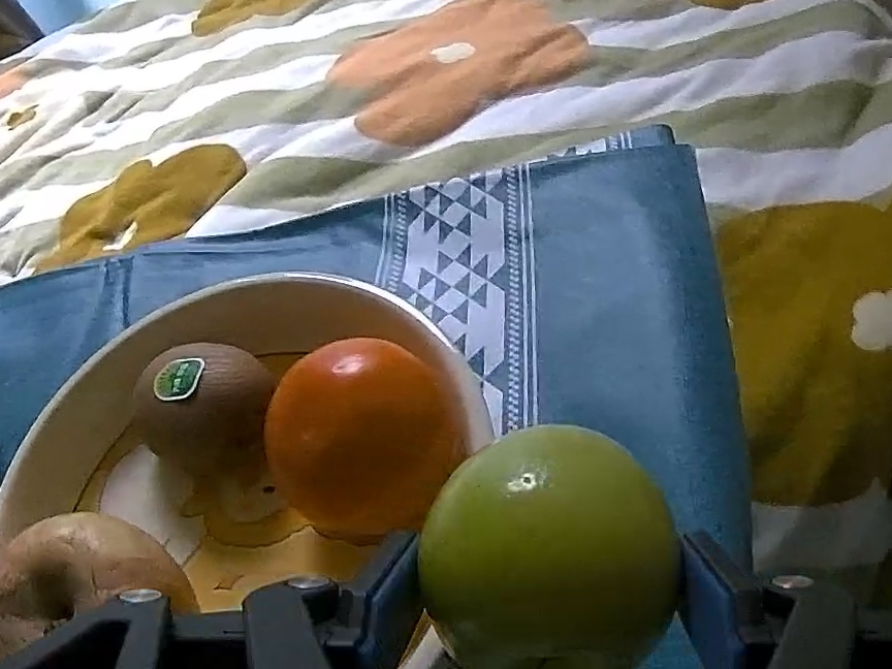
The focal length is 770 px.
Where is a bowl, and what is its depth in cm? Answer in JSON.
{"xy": [83, 453], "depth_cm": 27.1}
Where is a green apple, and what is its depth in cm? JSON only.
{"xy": [547, 547], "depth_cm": 11.5}
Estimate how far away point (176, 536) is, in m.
0.25
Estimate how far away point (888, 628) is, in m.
0.09
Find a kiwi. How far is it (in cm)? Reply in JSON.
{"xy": [198, 397], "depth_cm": 24.3}
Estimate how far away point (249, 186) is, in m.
0.70
